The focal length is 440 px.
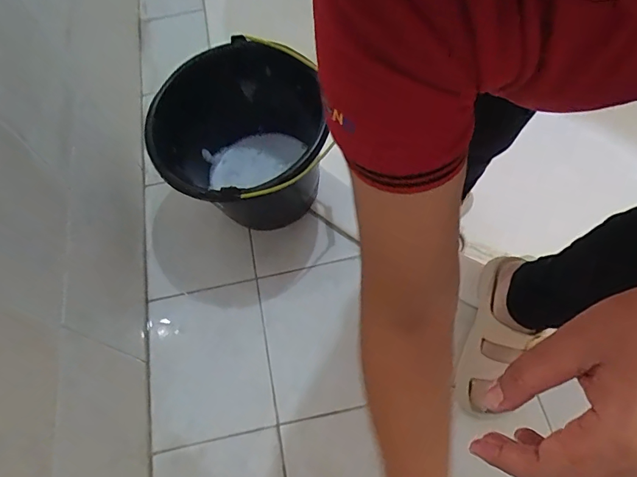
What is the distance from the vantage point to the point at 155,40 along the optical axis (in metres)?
1.099

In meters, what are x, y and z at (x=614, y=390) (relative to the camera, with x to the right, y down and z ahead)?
(0.134, 0.069, 0.197)

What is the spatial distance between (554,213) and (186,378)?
2.113ft

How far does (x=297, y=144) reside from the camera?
2.859 ft

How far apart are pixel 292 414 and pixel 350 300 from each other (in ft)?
0.687

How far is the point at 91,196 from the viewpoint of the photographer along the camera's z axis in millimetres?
714

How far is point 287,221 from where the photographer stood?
82.0 centimetres

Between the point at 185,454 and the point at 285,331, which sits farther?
the point at 285,331

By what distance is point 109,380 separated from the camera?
617 mm

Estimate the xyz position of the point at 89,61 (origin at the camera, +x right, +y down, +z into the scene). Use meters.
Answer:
(-0.432, -0.335, 0.822)

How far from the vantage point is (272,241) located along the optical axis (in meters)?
0.822

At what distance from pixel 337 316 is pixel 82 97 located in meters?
0.593

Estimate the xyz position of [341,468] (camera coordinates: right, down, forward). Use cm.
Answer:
(3.4, 34.1, 64.5)

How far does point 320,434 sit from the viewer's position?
671 millimetres

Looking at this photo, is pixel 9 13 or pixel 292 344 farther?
pixel 292 344

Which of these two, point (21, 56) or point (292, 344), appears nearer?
point (21, 56)

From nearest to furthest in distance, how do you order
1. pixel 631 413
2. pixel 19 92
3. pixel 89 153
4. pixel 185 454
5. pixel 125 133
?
pixel 631 413, pixel 19 92, pixel 185 454, pixel 89 153, pixel 125 133

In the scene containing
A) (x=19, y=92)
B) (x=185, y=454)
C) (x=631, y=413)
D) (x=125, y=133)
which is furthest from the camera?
(x=125, y=133)

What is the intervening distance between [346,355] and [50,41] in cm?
69.2

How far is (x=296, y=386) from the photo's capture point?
2.327 feet

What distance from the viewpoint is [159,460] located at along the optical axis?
2.189ft

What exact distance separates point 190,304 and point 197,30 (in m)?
0.744

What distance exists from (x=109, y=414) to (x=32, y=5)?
2.017 ft
